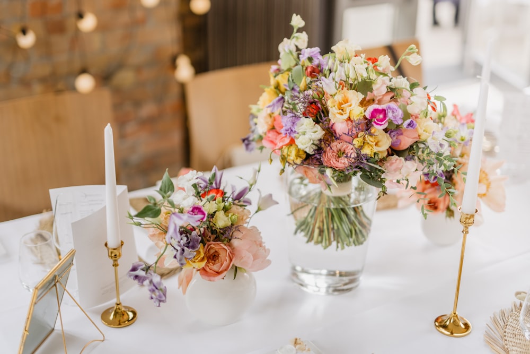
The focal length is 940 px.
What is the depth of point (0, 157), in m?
1.992
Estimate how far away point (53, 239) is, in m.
1.481
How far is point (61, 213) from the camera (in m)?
1.484
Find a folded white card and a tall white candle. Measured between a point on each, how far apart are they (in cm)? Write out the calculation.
Folded white card: pixel (95, 240), depth ≈ 141.8 cm
Tall white candle: pixel (477, 138), depth ≈ 135.3 cm
Difference across the image ≈ 58.2 cm
Depth difference = 141.8 - 135.3 = 6.5 cm
Total distance = √(difference across the image² + depth difference²) = √(58.2² + 6.5²) = 58.6 cm
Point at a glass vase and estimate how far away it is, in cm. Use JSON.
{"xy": [329, 233], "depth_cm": 149.2}
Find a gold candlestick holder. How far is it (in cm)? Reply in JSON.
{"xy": [453, 318], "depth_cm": 144.5}
